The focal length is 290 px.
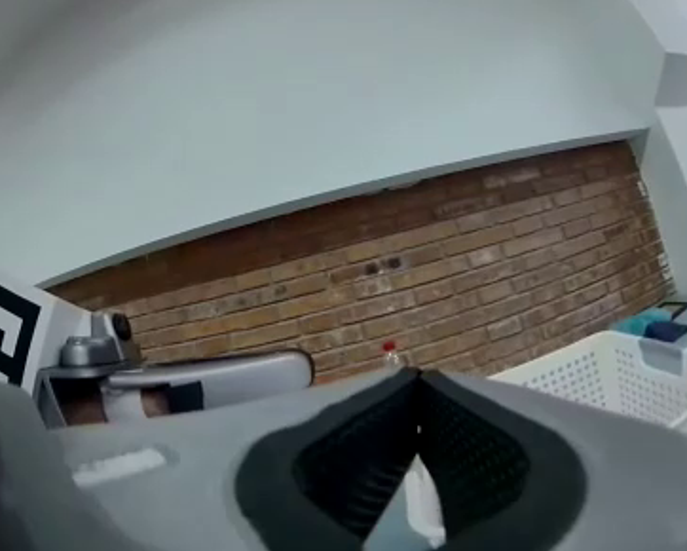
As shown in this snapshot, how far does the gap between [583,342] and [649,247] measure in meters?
0.88

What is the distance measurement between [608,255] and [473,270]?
53.5 cm

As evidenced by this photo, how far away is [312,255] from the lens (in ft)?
2.99

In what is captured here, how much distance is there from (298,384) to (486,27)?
117.7cm

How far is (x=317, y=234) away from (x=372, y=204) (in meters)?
0.20

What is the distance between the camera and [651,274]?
0.71 m

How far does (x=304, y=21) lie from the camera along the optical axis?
0.79 metres

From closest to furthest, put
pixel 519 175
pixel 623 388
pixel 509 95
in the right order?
pixel 623 388 → pixel 509 95 → pixel 519 175

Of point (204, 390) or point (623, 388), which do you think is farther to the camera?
point (623, 388)

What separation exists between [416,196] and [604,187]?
738 millimetres

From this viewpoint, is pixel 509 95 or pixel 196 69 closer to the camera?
pixel 509 95

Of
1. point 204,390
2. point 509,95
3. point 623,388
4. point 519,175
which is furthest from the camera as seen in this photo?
point 519,175

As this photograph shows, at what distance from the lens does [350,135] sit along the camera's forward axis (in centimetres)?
76.1

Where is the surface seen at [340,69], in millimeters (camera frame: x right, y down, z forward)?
(-37, -635, 769)

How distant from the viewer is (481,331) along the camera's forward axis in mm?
825

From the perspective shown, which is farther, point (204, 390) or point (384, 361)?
point (384, 361)

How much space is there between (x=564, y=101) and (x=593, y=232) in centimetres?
48.1

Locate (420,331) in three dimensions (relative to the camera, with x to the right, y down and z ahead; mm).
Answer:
(228, 175, 855)

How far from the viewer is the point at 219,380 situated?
0.14 meters

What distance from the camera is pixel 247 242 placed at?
3.097 ft

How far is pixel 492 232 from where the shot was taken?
82.2 cm

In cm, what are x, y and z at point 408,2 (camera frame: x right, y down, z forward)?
(18.1, -96.9, 73.6)

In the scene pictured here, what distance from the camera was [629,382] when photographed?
29.8 cm
